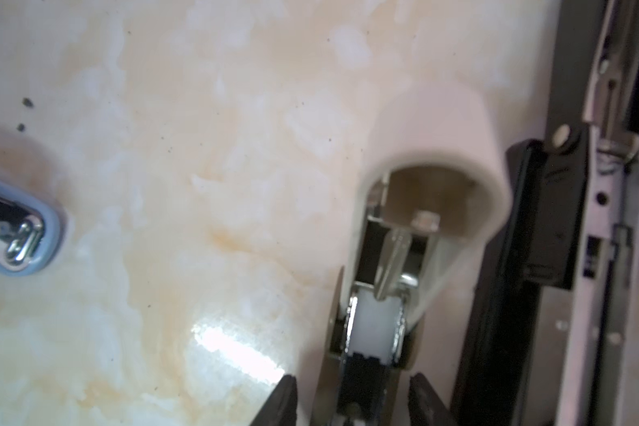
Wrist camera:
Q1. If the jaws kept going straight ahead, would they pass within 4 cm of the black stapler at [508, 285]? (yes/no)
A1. No.

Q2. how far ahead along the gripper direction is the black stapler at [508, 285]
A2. ~1.0 cm.

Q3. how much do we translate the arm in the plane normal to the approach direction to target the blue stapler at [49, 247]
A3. Left by 11.2 cm, up by 3.8 cm.

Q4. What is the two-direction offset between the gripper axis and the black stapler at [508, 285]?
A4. Right by 5.2 cm, up by 3.4 cm.

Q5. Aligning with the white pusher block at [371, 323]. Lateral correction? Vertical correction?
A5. Right by 0.7 cm, up by 3.1 cm.

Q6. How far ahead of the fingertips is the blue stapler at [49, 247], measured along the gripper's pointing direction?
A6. ~2.9 cm.

